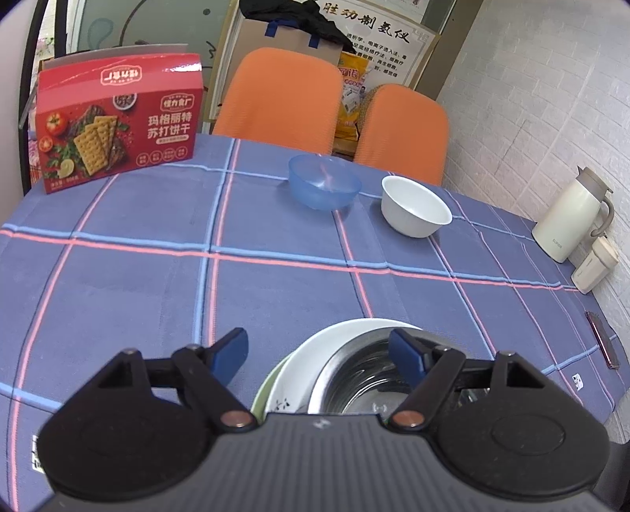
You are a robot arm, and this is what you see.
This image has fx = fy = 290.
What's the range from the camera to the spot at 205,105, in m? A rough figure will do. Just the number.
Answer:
1.17
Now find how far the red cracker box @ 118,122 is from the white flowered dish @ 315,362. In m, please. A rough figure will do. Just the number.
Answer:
0.35
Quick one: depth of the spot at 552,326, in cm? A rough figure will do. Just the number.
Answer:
38
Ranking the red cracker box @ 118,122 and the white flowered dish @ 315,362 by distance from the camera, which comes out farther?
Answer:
red cracker box
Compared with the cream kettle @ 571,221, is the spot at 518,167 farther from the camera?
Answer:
yes
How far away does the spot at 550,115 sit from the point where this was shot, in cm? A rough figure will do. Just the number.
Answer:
67
